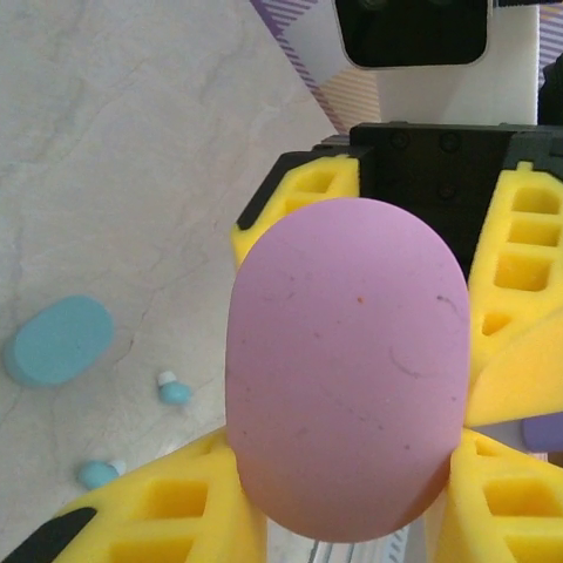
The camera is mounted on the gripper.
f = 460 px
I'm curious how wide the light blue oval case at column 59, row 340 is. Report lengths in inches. Maybe 1.6in.
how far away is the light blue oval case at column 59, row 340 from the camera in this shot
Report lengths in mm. Its depth is about 263mm.
